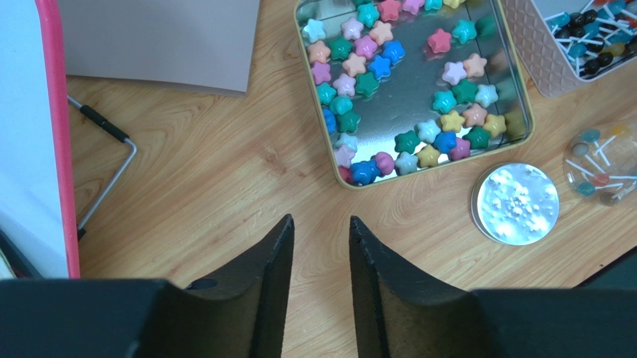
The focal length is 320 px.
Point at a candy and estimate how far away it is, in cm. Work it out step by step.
Location: (367, 74)
Edge pixels: (358, 74), (373, 94)
Size in pixels = √((373 - 358)² + (94 - 74)²) = 25 px
Physical size ≈ 2.4 cm
Distance = focal length × physical size / size in pixels = 320 × 2.4 / 25 = 30.7 cm
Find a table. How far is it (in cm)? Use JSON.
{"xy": [209, 179], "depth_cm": 34.2}
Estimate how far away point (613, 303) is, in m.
0.03
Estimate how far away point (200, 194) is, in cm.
34.1
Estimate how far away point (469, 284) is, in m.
0.34
